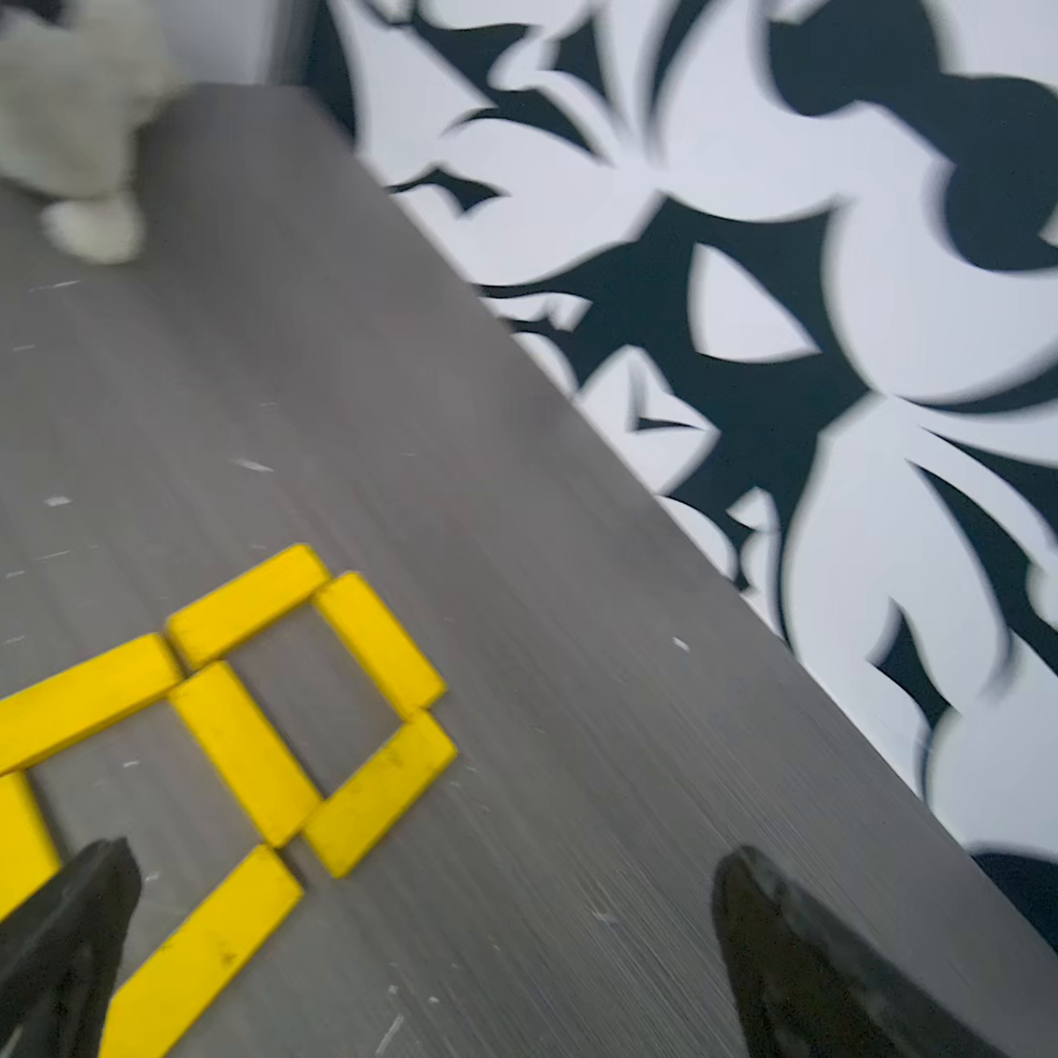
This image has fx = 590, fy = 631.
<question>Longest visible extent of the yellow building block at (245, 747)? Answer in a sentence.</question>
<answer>It's about 8.8 cm long.</answer>
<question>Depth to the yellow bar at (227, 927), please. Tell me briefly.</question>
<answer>25.7 cm from the camera.</answer>
